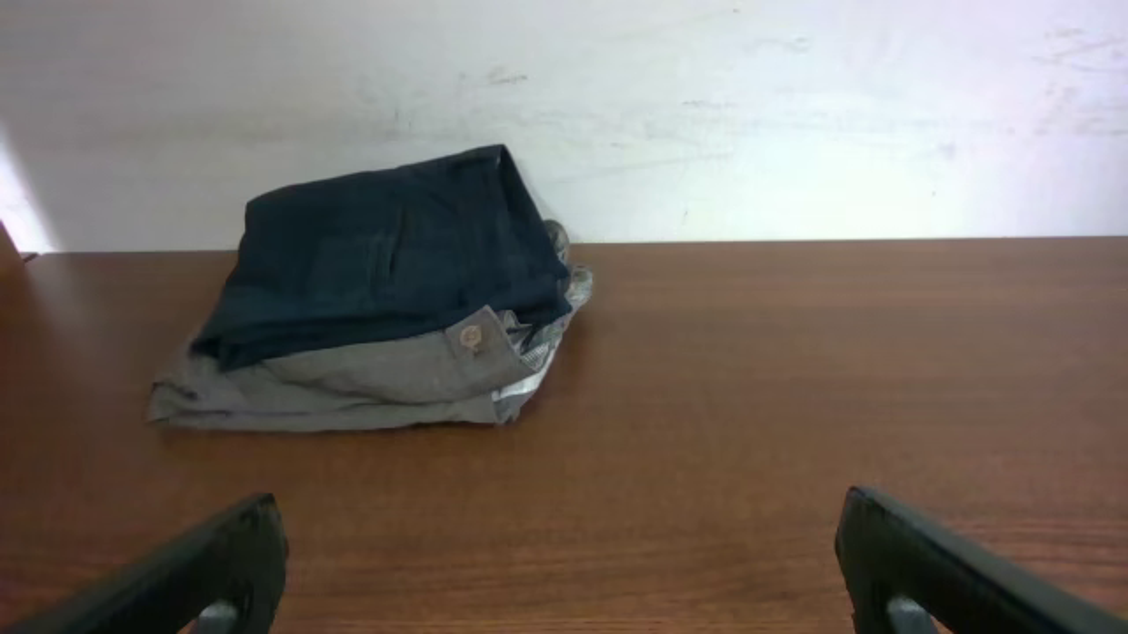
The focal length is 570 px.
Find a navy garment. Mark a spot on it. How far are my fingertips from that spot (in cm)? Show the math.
Where the fingertips would meet: pixel (560, 520), depth ≈ 9.5 cm
Navy garment: pixel (381, 252), depth ≈ 44.2 cm
Forward = object depth - fingertip depth = 44.2 - 9.5 = 34.7 cm
Right of the fingertips ≈ -14.1 cm
Down from the fingertips ≈ -8.4 cm
Total distance = √(forward² + right² + down²) = √(34.7² + (-14.1)² + (-8.4)²) = 38.4 cm
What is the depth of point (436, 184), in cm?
51.7
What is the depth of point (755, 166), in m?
0.58
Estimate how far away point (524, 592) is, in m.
0.27
